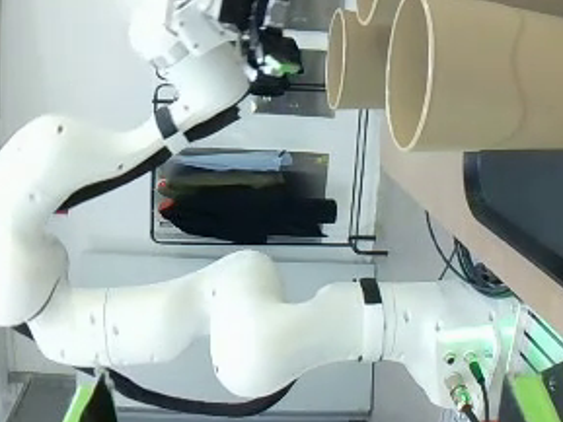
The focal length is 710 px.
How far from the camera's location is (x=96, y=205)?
4.424 m

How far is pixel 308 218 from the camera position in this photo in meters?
4.274

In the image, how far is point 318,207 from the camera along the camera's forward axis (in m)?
4.271

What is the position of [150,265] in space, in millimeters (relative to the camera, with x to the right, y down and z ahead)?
(-838, 351, 4480)

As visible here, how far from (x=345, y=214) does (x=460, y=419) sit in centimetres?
359.5

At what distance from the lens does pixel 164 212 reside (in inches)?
165.56

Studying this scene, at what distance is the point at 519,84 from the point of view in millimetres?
329

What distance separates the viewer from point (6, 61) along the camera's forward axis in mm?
4278

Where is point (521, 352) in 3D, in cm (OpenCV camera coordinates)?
(30.7, 18.4, 86.3)

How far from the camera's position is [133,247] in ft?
14.643

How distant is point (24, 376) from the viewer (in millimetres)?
4529

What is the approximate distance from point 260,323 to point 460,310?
0.270 metres

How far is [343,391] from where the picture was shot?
488.3 centimetres

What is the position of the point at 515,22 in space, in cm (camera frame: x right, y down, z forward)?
(11.7, -9.5, 33.4)

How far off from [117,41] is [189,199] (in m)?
1.107

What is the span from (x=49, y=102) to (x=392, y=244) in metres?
2.331

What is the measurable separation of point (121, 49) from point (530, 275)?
13.401 ft

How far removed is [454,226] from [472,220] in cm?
5.1
